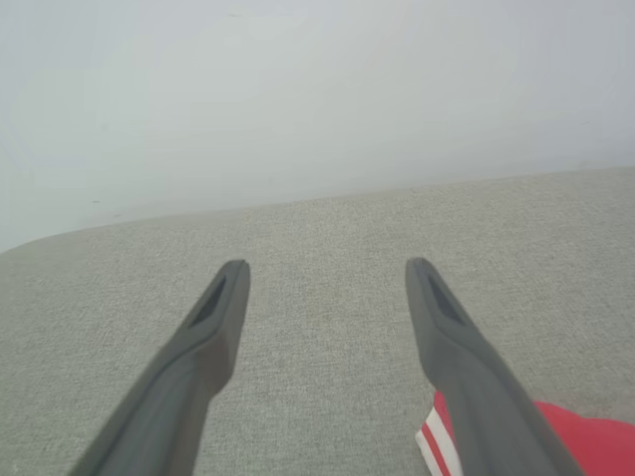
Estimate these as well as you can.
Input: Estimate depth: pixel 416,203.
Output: Its depth is about 0.384 m.
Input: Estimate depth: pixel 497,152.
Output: Its depth is about 0.578 m.
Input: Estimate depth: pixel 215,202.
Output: Its depth is about 0.635 m.
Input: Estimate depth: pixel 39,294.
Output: Its depth is about 0.344 m.
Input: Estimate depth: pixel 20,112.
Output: Its depth is about 0.558 m.
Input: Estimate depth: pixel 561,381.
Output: Its depth is about 0.202 m.
